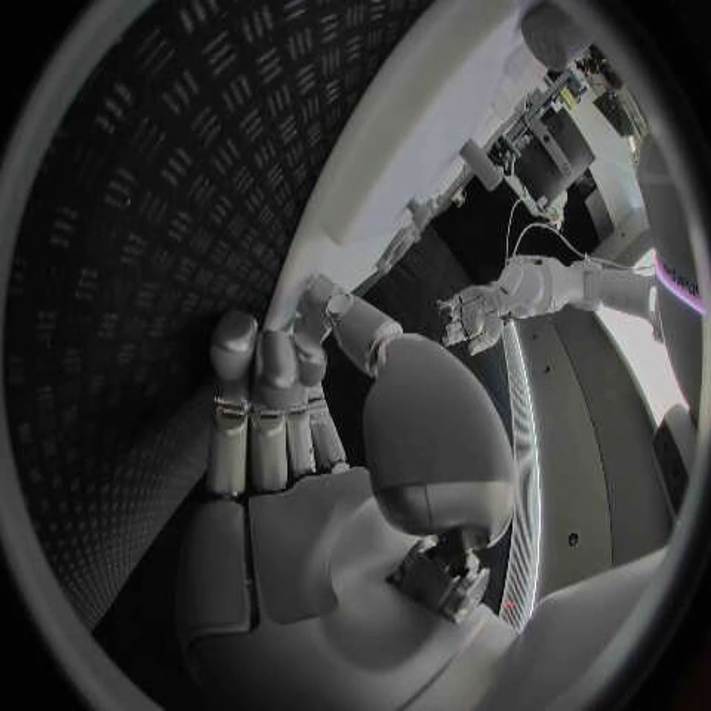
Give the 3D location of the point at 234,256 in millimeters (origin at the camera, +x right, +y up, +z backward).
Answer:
(-41, 28, -61)

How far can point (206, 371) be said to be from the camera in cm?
9.1

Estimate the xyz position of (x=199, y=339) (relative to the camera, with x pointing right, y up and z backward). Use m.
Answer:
(-0.064, 0.005, -0.070)

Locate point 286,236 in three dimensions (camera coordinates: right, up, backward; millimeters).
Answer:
(-28, 42, -79)

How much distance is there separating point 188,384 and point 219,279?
2.07 inches

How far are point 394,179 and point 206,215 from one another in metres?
0.067

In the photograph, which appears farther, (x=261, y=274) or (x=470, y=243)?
(x=470, y=243)

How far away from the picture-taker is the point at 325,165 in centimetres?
6.3

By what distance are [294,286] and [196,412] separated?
0.301 feet

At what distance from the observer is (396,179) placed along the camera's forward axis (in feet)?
0.222

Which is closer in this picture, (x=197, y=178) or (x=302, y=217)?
(x=197, y=178)

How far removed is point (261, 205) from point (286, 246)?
0.030 m

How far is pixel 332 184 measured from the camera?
64 millimetres

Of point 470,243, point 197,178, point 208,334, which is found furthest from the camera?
point 470,243

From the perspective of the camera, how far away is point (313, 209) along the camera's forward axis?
7.2 cm

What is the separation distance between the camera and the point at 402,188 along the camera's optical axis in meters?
0.080

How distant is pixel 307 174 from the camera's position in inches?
2.38

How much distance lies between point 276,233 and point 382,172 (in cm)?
4.5

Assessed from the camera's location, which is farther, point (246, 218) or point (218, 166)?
point (246, 218)

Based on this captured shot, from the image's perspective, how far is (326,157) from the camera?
61 mm

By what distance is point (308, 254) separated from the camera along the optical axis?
9.0 cm

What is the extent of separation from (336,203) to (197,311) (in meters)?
0.062

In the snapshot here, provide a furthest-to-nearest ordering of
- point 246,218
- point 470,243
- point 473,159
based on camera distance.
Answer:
point 470,243 > point 473,159 > point 246,218
